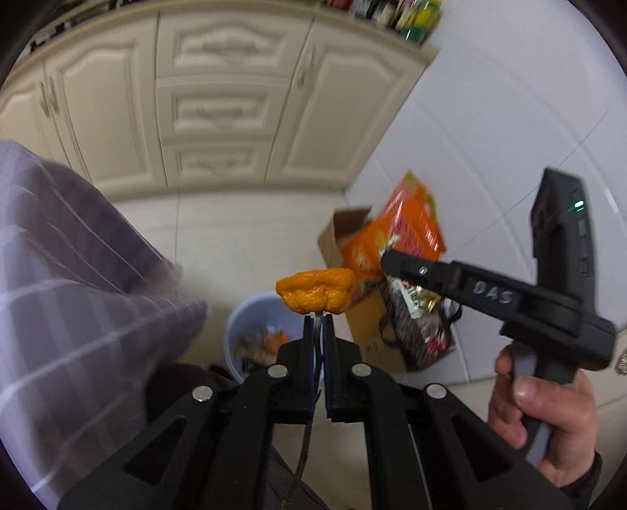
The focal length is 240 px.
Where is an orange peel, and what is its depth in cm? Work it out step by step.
Position in the image: (316, 289)
Opposite edges: (276, 291), (356, 291)
Size in pixels = 356 - 276 = 80 px
True size ≈ 3.9 cm
Distance from the camera = focal length · true size / size in pixels = 240 · 3.9 / 80 = 11.7 cm
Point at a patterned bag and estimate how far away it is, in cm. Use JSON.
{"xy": [419, 322], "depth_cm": 63.1}
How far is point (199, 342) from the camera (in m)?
0.676
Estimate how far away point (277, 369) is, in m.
0.078
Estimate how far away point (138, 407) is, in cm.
11.9
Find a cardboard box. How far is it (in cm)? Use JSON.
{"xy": [368, 314], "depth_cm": 73.2}
